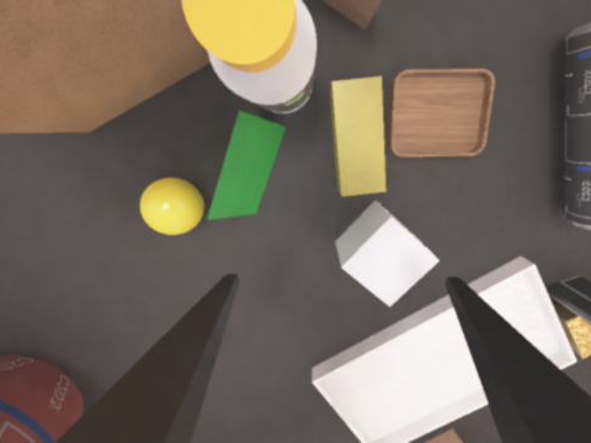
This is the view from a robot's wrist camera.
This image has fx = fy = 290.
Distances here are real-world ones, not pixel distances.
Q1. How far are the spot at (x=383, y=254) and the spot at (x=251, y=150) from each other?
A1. roughly 111 millimeters

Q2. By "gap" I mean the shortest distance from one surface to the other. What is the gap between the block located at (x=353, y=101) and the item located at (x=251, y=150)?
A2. roughly 34 millimeters

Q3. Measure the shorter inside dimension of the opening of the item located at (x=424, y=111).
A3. roughly 53 millimeters

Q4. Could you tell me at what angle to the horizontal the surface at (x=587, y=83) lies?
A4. roughly 76°

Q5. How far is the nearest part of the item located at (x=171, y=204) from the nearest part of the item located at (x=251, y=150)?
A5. roughly 12 millimeters

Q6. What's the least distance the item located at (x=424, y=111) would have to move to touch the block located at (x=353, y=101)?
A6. roughly 9 millimeters

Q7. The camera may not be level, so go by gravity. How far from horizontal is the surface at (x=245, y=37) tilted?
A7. roughly 0°

